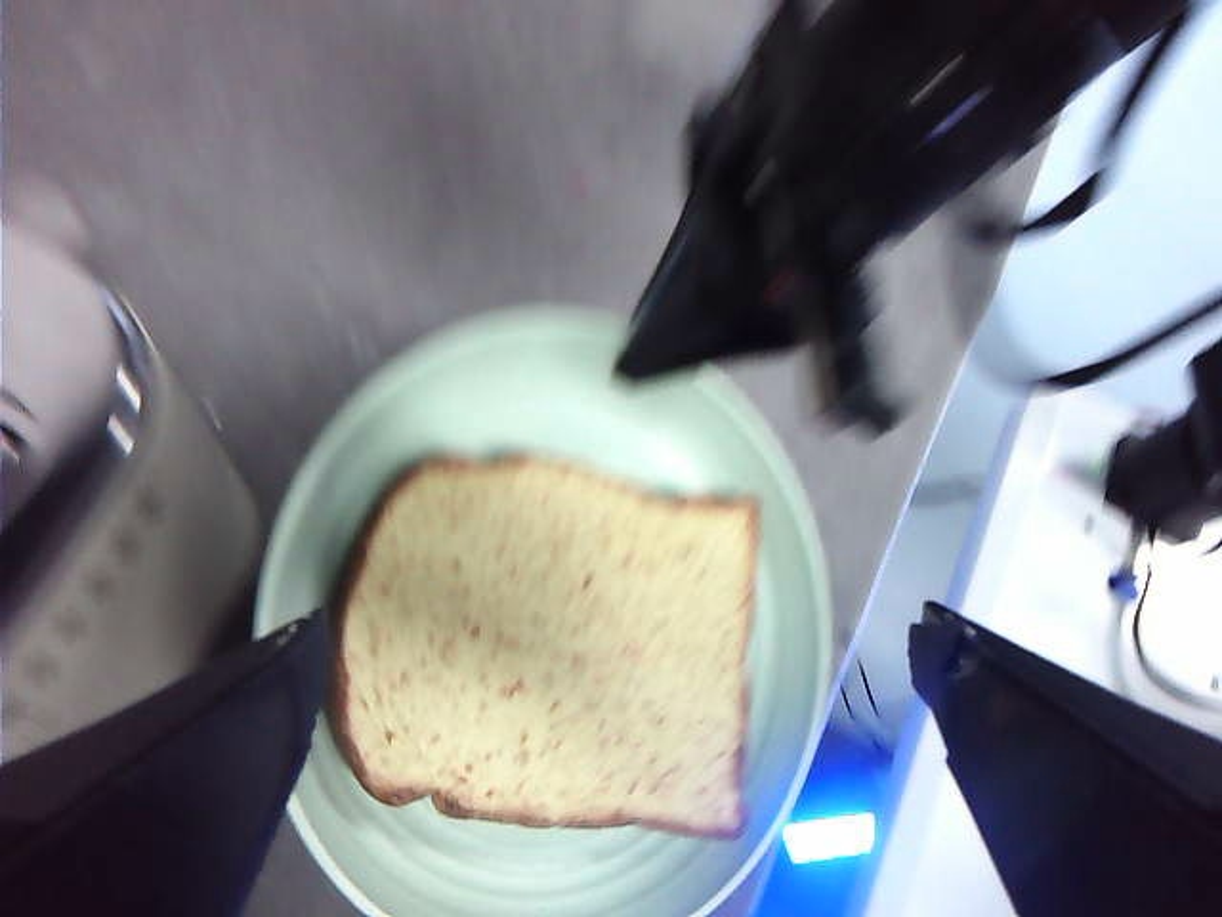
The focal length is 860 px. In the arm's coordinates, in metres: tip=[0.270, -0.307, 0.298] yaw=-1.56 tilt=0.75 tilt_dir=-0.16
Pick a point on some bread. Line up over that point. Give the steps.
Bread: pixel (545, 616)
Going straight down, the gripper lands at: (528, 750)
Gap right in the picture ~ -0.004 m
Gap up in the picture ~ 0.033 m
Picture right, in the arm's axes = (cos(yaw), sin(yaw)) = (cos(-1.56), sin(-1.56)) = (0.011, -1.000)
Picture up, in the arm's axes = (-sin(yaw), cos(yaw)) = (1.000, 0.011)
Move = gap right * picture right + gap up * picture up = -0.004 * (0.011, -1.000) + 0.033 * (1.000, 0.011) = (0.033, 0.004) m
Target = tip + move = (0.270, -0.307) + (0.033, 0.004) = (0.303, -0.303) m
Length of the move = sqrt(0.033**2 + 0.004**2) = 0.033 m
Lined up to begin with (within 0.02 m)? 0.033 >= 0.02, so no
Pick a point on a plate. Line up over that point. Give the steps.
Plate: pixel (417, 868)
Going straight down, the gripper lands at: (528, 750)
Gap right in the picture ~ -0.024 m
Gap up in the picture ~ -0.028 m
Picture right, in the arm's axes = (cos(yaw), sin(yaw)) = (cos(-1.56), sin(-1.56)) = (0.011, -1.000)
Picture up, in the arm's axes = (-sin(yaw), cos(yaw)) = (1.000, 0.011)
Move = gap right * picture right + gap up * picture up = -0.024 * (0.011, -1.000) + (-0.028) * (1.000, 0.011) = (-0.028, 0.024) m
Target = tip + move = (0.270, -0.307) + (-0.028, 0.024) = (0.242, -0.283) m
Length of the move = sqrt((-0.028)**2 + 0.024**2) = 0.037 m
Lined up to begin with (within 0.02 m)? 0.037 >= 0.02, so no
